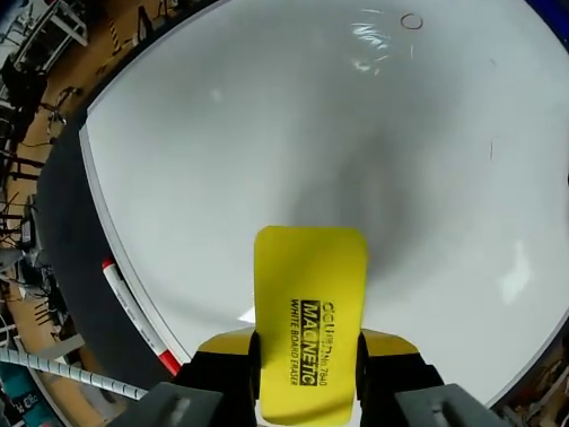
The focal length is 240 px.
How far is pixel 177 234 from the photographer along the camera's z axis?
0.585 ft

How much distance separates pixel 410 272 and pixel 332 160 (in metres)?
0.10

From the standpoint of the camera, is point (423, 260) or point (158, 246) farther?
point (158, 246)

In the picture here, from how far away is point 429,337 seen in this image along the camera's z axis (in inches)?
5.85

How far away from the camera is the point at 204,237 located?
17.5 cm

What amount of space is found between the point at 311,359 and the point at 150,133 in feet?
0.72

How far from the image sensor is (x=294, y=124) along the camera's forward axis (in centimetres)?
17.2

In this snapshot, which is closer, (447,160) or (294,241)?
(294,241)

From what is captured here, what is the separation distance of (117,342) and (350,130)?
0.31 m

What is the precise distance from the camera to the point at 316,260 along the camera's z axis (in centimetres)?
9.1

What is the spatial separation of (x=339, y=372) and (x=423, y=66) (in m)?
0.24

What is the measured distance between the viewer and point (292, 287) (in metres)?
0.09

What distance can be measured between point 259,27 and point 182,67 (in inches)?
3.33

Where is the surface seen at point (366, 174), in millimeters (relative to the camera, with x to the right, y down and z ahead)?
(58, -29, 163)

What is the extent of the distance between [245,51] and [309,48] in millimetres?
59

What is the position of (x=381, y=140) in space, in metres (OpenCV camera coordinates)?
(0.071, -0.056, 0.163)

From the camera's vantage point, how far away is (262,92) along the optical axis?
17.7cm

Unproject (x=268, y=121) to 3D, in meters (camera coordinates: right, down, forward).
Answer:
(-0.014, -0.071, 0.175)

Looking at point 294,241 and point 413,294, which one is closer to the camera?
point 294,241

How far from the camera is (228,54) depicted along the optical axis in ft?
0.61

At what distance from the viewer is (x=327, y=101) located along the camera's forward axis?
170 mm
